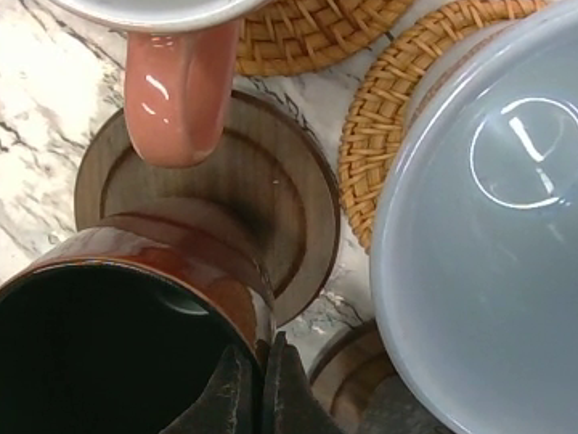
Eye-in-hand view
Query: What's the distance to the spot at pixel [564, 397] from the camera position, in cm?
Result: The depth is 12.2 centimetres.
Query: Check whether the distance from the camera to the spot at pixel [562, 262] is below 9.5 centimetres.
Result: no
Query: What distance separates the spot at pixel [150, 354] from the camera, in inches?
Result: The spot at pixel [150, 354] sits about 7.2 inches away.
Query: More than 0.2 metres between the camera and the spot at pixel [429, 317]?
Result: no
